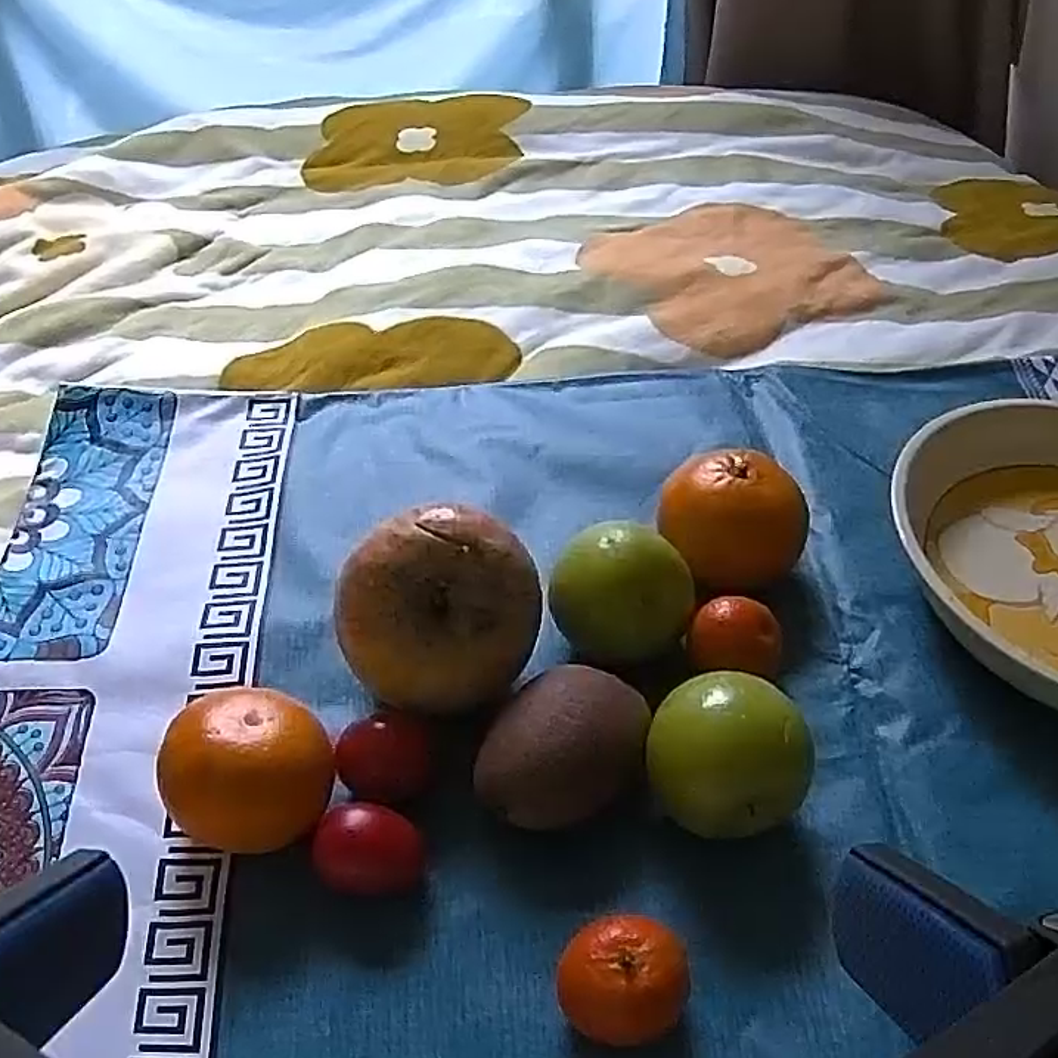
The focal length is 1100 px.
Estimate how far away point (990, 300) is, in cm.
97.1
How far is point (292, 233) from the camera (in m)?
1.137
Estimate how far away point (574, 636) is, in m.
0.399
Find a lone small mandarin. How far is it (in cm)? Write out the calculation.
Pixel: (624, 977)
Opposite edges: (555, 981), (691, 981)
Apparent span = 691 − 555 = 136 px
True span ≈ 3.9 cm
Depth = focal length × true span / apparent span = 1100 × 3.9 / 136 = 31.5 cm
